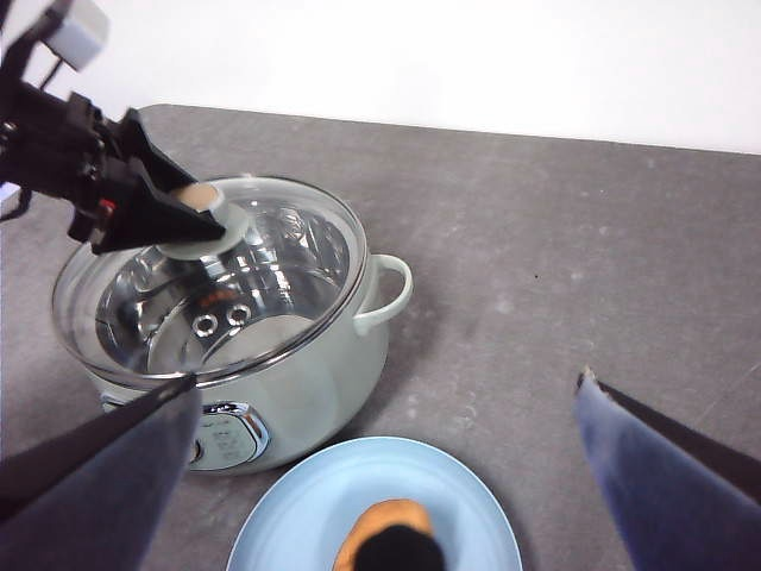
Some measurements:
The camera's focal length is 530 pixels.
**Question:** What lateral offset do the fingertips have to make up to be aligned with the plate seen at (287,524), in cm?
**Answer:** 7.6 centimeters to the left

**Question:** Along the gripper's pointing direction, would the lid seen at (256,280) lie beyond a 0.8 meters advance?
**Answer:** no

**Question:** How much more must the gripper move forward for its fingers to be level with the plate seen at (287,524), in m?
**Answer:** 0.195 meters

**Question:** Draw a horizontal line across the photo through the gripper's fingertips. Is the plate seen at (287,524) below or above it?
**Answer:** below

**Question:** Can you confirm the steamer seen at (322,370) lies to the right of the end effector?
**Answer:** no

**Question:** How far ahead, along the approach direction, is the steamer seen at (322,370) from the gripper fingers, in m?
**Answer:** 0.222 meters

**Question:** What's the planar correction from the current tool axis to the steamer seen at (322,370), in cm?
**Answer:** 4.8 centimeters to the left and 12.6 centimeters down

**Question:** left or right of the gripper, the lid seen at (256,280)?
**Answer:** left

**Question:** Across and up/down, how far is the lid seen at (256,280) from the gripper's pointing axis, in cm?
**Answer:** 13.2 centimeters to the left and 11.6 centimeters down

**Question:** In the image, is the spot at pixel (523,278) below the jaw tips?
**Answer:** no

